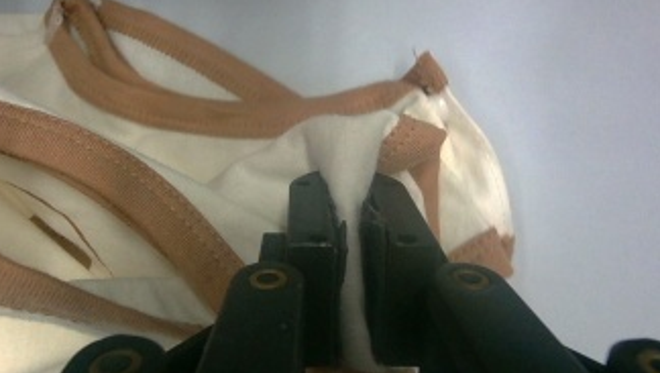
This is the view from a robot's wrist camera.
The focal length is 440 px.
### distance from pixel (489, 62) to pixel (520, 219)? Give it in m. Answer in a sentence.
The actual distance between pixel (489, 62) and pixel (520, 219) is close to 0.050 m.

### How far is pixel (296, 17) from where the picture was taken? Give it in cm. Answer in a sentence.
Looking through the camera, pixel (296, 17) is about 15.4 cm away.

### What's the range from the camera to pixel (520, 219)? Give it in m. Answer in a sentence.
Measured from the camera, pixel (520, 219) is 0.131 m away.

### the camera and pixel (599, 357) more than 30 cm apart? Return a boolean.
False

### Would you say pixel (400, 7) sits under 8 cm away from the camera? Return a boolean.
False

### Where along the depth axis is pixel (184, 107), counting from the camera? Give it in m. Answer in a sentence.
Seen from the camera, pixel (184, 107) lies at a depth of 0.151 m.

